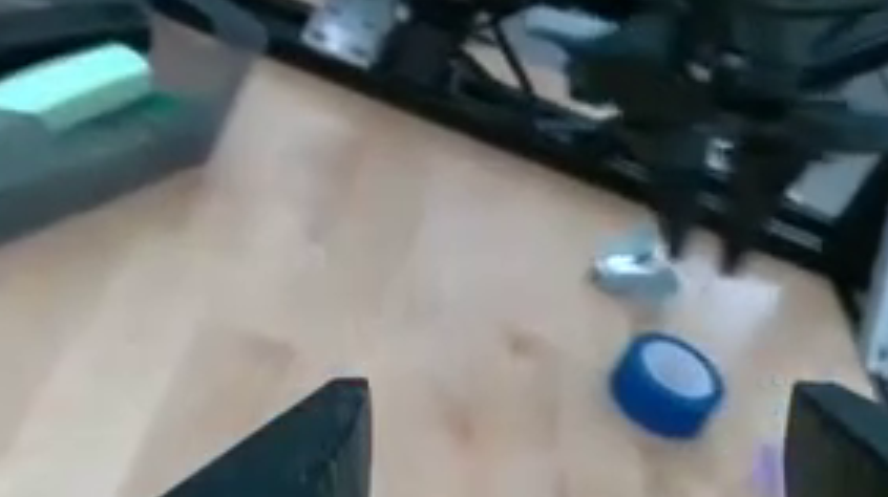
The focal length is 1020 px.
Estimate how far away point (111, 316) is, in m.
0.466
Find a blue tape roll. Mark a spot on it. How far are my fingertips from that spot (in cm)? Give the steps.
Where the fingertips would meet: pixel (572, 412), depth ≈ 11.0 cm
Blue tape roll: pixel (669, 385), depth ≈ 55.1 cm
Ahead = object depth - fingertip depth = 55.1 - 11.0 = 44.1 cm
Right of the fingertips ≈ 9.3 cm
Down from the fingertips ≈ 6.3 cm
Distance = sqrt(ahead^2 + right^2 + down^2) = sqrt(44.1^2 + 9.3^2 + 6.3^2) = 45.5 cm
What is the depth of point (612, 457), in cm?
52.4
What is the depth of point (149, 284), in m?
0.494
